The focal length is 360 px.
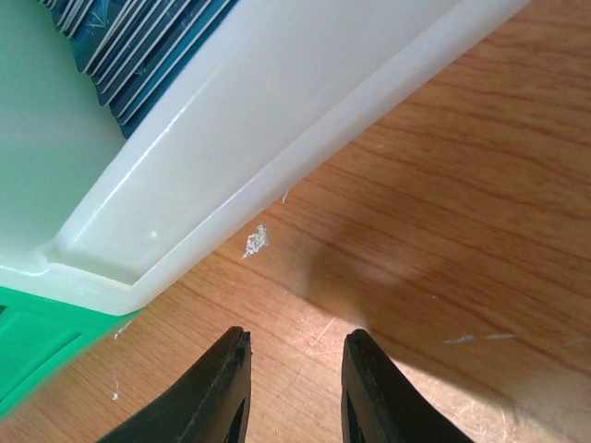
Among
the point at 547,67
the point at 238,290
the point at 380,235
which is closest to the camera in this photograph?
the point at 547,67

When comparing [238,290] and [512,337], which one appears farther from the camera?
[238,290]

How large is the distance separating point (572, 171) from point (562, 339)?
3.6cm

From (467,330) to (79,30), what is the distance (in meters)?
0.145

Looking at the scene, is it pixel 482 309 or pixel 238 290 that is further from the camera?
pixel 238 290

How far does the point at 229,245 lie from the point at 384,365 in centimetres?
6.5

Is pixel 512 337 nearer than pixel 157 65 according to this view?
Yes

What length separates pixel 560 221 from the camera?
0.242 feet

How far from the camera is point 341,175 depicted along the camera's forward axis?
0.095m

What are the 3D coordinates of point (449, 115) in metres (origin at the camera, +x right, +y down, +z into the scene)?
(0.034, -0.023, 0.080)

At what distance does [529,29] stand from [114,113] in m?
0.115

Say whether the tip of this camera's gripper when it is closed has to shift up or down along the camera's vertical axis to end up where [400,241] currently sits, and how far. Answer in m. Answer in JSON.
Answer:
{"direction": "up", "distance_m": 0.027}

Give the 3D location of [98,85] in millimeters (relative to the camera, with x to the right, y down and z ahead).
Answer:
(-65, -44, 117)

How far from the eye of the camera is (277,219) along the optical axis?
0.351 feet

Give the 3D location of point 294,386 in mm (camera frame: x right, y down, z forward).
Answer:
(0, 54, 116)

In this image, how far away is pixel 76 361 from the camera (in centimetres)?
18.1

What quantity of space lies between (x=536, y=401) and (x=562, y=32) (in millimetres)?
79

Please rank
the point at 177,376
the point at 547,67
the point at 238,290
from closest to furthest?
the point at 547,67, the point at 238,290, the point at 177,376

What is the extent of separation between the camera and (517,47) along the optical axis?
72 millimetres

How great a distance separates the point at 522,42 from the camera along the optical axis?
0.071 m

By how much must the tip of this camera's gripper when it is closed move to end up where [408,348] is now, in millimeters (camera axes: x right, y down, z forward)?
(28, 1, -1)

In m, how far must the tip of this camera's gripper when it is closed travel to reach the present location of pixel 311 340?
0.015

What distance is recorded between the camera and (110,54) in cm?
11.1

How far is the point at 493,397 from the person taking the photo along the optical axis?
8.7 cm

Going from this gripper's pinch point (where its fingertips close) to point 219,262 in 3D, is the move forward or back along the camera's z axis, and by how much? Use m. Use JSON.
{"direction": "forward", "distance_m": 0.026}

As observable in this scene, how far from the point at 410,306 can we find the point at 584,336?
0.036 metres

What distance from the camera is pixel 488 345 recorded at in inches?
3.35
